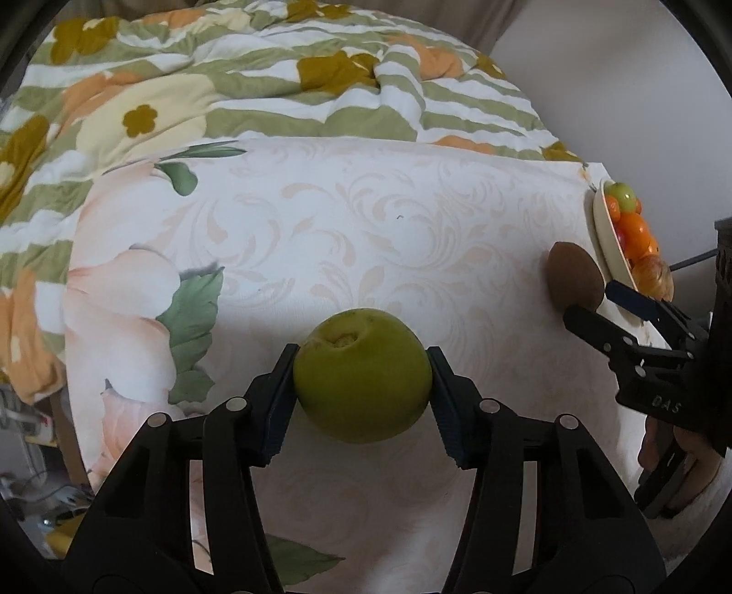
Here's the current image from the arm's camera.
**Which is closer to where the photo was taken from, point 209,470 or point 470,327?
A. point 470,327
B. point 209,470**
B

**What's the camera depth reading for point 561,366?
A. 6.7 inches
B. 3.6 inches**
A

**Which is the closer of the two, point 535,163 or point 206,108?
A. point 206,108
B. point 535,163**
B

**Point 181,468 is how far from the camera?
A. 9.0 inches
B. 3.4 inches
C. 5.5 inches
D. 2.1 inches**
D

